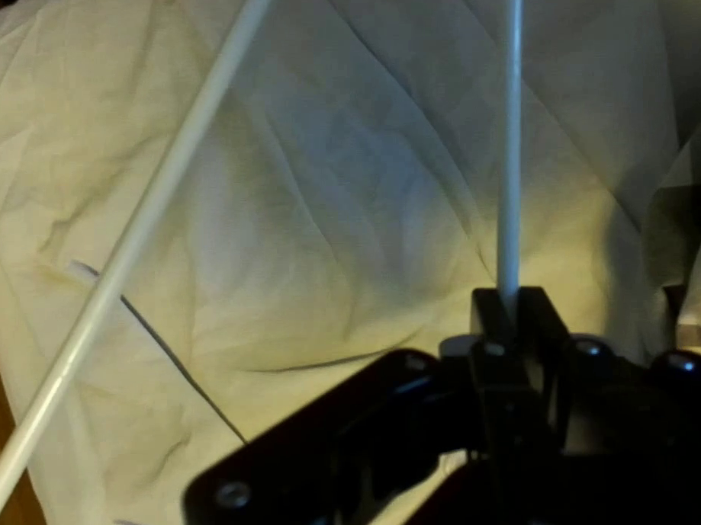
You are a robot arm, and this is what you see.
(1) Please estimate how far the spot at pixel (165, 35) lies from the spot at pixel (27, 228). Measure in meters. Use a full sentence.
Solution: Going straight from the spot at pixel (165, 35) to the spot at pixel (27, 228) covers 0.128 meters.
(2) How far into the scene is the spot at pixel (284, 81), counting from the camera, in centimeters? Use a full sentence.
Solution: The depth of the spot at pixel (284, 81) is 28.0 centimeters.
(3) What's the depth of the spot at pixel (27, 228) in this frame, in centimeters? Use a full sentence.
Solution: The camera is separated from the spot at pixel (27, 228) by 31.7 centimeters.
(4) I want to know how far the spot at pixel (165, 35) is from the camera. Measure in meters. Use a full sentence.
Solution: The distance between the lens and the spot at pixel (165, 35) is 0.291 meters.
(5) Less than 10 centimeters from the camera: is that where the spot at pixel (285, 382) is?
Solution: Nope
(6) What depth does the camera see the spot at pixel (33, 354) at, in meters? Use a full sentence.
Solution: From the viewpoint of this photo, the spot at pixel (33, 354) is 0.335 meters away.
